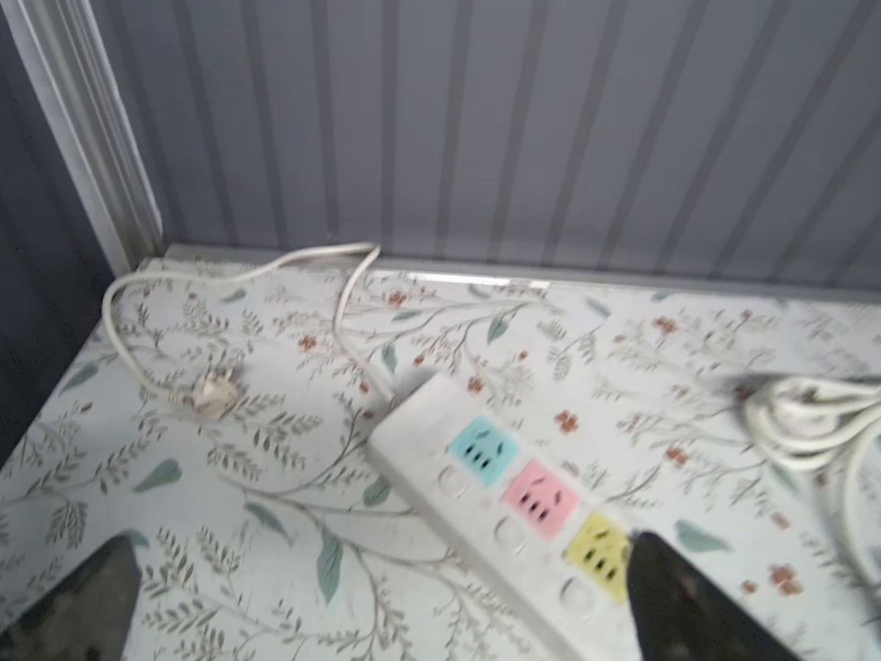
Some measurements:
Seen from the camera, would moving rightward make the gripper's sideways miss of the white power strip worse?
no
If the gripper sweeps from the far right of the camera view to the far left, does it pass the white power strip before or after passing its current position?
before
